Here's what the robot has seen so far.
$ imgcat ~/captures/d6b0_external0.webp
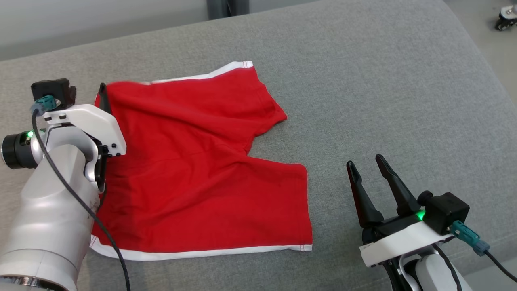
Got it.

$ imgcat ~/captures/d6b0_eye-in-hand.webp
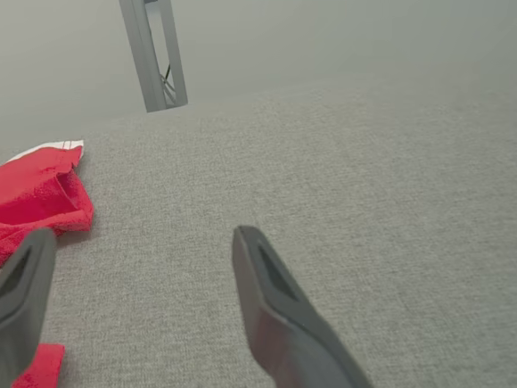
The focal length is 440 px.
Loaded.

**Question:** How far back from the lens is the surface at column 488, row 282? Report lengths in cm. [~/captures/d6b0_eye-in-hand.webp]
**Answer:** 20.6 centimetres

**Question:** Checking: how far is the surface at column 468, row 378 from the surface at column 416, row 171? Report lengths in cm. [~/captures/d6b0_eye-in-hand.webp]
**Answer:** 12.8 centimetres

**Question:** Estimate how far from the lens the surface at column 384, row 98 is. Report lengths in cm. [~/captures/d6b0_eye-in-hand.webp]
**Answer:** 36.6 centimetres

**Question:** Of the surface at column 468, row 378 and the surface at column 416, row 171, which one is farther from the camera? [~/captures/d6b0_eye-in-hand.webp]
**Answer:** the surface at column 416, row 171

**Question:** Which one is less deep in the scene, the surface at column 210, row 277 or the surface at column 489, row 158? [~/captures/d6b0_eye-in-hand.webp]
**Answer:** the surface at column 210, row 277

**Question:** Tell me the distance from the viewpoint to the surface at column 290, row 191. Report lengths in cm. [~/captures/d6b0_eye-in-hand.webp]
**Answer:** 26.5 centimetres

